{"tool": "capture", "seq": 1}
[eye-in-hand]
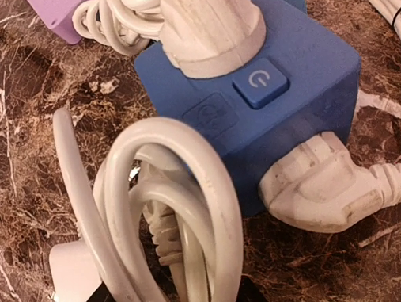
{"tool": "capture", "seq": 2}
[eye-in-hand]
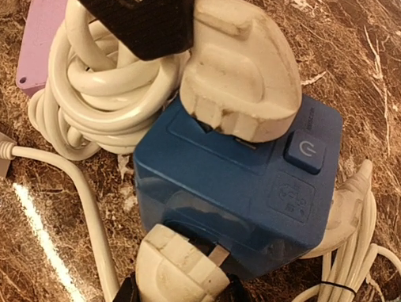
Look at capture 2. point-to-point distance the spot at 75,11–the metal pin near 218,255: 8.5 cm
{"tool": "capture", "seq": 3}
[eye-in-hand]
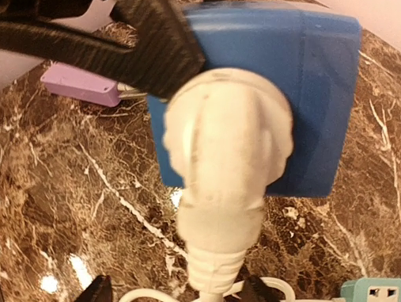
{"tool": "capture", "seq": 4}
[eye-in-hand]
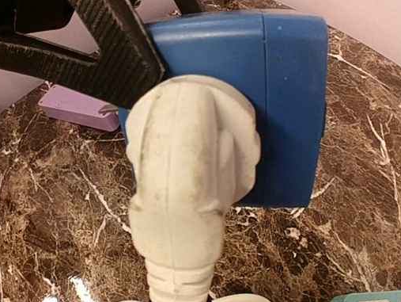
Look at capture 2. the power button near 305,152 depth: 7.7 cm
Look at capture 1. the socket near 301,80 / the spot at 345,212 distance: 4.1 cm
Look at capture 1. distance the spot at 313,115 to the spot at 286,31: 2.6 cm
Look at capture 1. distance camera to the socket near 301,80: 6.8 cm
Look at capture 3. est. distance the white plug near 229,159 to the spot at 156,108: 3.0 cm
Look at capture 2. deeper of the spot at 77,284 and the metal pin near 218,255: The spot at 77,284
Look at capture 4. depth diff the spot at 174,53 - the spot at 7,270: -19.0 cm
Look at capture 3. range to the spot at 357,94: 33.2 cm
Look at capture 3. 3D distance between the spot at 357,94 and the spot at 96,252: 38.4 cm
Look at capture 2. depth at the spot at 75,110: 8.1 cm
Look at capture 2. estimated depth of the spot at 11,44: 20.7 cm
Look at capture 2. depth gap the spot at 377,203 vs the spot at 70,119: 13.2 cm
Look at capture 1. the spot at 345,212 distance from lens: 7.4 cm
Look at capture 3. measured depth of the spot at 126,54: 6.3 cm
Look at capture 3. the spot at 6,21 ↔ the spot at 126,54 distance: 4.2 cm
